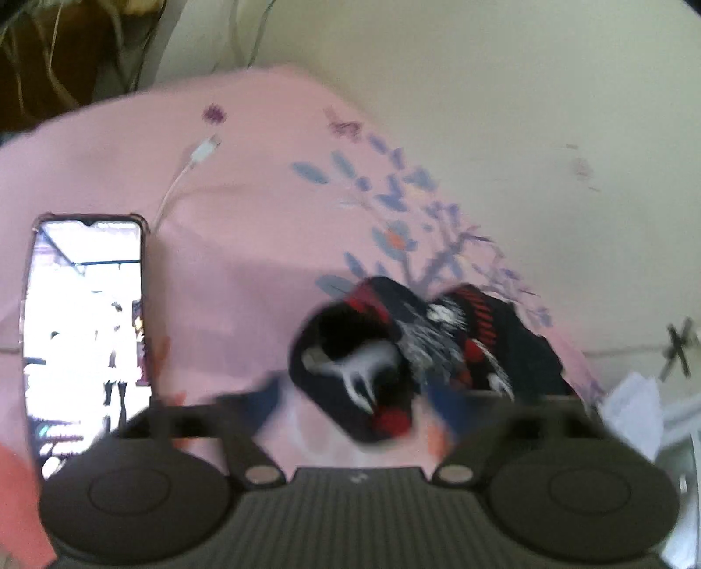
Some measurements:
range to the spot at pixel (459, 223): 484 mm.
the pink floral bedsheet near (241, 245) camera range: 202 mm.
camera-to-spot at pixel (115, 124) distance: 165 mm.
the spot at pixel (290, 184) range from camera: 264 mm.
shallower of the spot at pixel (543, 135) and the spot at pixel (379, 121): The spot at pixel (543, 135).
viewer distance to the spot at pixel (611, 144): 321 mm.
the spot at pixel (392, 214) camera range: 349 mm.
